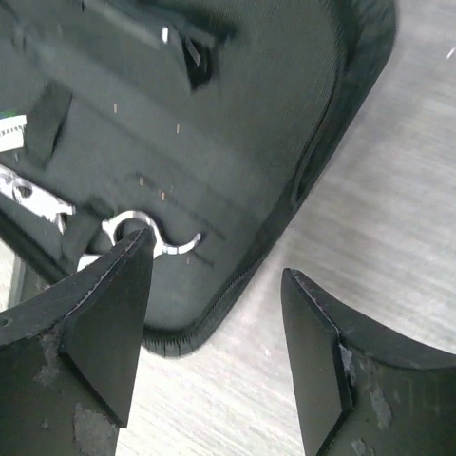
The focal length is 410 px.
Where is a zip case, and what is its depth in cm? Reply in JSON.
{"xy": [187, 99], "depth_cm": 19.0}
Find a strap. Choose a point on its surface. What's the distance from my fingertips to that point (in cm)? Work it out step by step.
Where the fingertips would meet: pixel (210, 276), depth ≈ 14.9 cm
Strap: pixel (47, 114), depth ≈ 21.6 cm
Forward = object depth - fingertip depth = 21.6 - 14.9 = 6.7 cm
Right of the fingertips ≈ -8.8 cm
Down from the fingertips ≈ -7.7 cm
Distance = sqrt(forward^2 + right^2 + down^2) = sqrt(6.7^2 + (-8.8)^2 + (-7.7)^2) = 13.5 cm
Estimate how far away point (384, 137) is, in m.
0.165
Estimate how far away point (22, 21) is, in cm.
21.3
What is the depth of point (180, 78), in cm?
18.9
